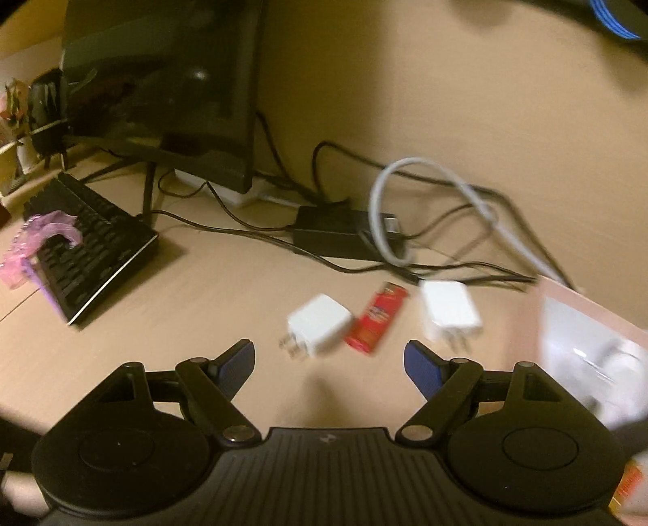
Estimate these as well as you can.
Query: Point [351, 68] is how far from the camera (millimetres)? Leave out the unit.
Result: 275
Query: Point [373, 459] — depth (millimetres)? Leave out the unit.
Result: 47
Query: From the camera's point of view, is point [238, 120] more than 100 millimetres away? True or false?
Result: True.
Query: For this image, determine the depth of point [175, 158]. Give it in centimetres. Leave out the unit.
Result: 27.5
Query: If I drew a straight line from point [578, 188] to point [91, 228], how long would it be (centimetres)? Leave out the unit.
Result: 51.9
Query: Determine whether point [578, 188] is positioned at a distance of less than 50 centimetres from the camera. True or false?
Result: True.
